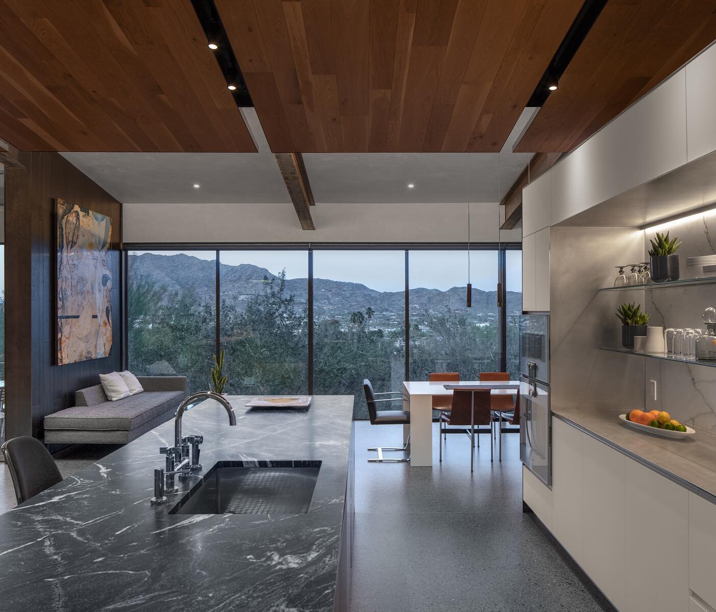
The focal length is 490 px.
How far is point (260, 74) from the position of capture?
7.46 feet

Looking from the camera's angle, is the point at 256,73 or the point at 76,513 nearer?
the point at 76,513

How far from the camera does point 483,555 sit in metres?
2.99

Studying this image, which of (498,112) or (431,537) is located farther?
(431,537)

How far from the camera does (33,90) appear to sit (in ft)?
8.00

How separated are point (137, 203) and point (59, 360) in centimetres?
253

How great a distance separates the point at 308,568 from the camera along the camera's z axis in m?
1.14

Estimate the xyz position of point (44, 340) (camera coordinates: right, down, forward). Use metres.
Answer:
(-3.39, 0.38, 5.25)

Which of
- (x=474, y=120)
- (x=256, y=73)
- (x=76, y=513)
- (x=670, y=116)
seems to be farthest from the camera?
(x=474, y=120)

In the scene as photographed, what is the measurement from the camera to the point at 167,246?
273 inches

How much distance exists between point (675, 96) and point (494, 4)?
0.78 m

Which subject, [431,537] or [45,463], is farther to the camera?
[431,537]

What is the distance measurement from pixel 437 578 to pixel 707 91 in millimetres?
2607

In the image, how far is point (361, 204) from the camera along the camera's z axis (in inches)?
272

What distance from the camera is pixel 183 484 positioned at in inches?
67.3

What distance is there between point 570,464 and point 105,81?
3216 mm

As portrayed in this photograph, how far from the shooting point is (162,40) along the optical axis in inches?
82.2

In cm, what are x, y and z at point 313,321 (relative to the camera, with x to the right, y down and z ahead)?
(-64, 21, 699)

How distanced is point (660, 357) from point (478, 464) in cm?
289

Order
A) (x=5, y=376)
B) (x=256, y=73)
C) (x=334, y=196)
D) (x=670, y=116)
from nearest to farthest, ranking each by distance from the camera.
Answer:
(x=670, y=116), (x=256, y=73), (x=5, y=376), (x=334, y=196)

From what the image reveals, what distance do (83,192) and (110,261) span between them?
1.02m

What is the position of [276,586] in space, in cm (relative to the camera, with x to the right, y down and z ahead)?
(-18, 61, 107)

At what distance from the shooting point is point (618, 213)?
2684 mm
